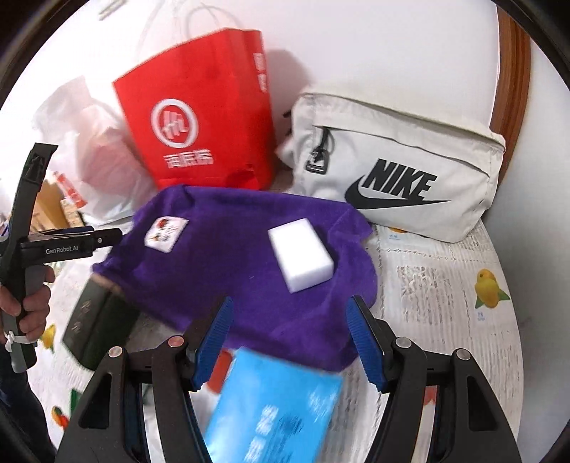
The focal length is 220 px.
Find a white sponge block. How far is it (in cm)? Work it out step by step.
Pixel: (305, 263)
Endpoints: (278, 262), (323, 245)
Span in pixels = √((323 − 278)² + (262 − 245)²) = 48 px
Actual span ≈ 5.2 cm
Depth = focal length × actual span ÷ span in pixels = 220 × 5.2 ÷ 48 = 23.8 cm
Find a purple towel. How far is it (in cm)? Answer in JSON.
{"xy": [220, 253], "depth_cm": 29.0}
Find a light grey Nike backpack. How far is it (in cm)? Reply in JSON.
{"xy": [418, 167], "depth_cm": 22.5}
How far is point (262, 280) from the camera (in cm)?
25.7
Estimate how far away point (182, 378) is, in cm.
5.8
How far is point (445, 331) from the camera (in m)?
0.191
